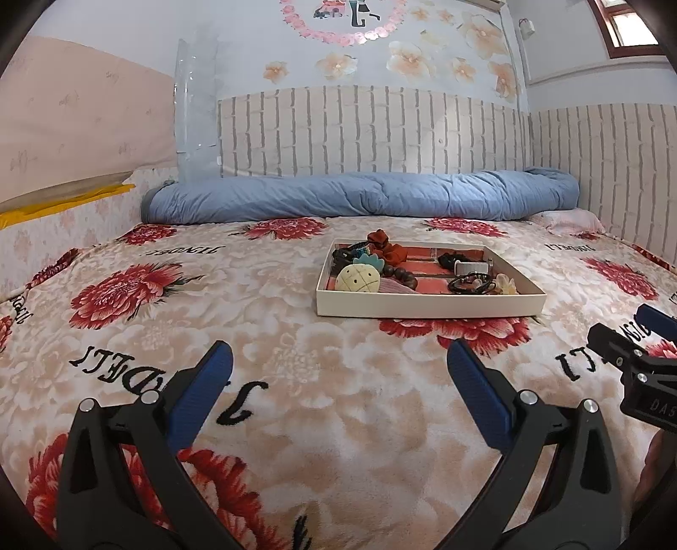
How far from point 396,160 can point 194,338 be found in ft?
4.184

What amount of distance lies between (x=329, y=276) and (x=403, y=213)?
582mm

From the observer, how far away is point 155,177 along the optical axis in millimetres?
968

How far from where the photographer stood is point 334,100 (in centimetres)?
113.9

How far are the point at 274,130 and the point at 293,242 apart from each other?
2.912 ft

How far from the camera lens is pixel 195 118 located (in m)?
1.117

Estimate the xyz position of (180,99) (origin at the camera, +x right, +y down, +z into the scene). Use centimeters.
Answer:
(-87.3, -93.9, 101.9)

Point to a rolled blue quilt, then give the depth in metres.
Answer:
(360, 201), 0.904 metres

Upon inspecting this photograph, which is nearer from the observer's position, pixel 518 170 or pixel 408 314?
pixel 408 314

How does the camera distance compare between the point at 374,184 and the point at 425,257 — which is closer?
the point at 425,257

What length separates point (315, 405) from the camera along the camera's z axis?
19.6 cm

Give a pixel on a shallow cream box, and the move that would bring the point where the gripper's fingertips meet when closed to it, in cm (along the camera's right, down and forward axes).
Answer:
[427, 306], offset (10.9, 1.0, 17.3)

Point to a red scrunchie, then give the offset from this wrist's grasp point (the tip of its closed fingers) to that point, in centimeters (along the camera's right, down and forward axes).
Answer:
(387,248), offset (9.1, -7.4, 34.6)

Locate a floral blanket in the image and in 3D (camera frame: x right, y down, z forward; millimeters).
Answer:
[262, 322], at (-93, 65, 308)

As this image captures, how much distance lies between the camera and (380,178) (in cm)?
98.1

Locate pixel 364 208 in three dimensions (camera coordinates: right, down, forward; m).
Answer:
(0.091, -0.216, 0.913)

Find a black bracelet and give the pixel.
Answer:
(471, 284)

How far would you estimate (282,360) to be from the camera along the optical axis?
0.813 feet

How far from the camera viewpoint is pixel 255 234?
2.403 feet

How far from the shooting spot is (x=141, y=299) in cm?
34.4

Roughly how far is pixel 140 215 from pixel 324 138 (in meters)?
0.962

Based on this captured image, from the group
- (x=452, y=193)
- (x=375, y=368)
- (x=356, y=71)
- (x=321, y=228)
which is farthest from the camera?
(x=356, y=71)

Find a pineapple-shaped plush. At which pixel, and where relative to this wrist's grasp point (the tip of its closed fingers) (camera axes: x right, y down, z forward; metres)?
(360, 278), offset (0.028, -0.023, 0.198)
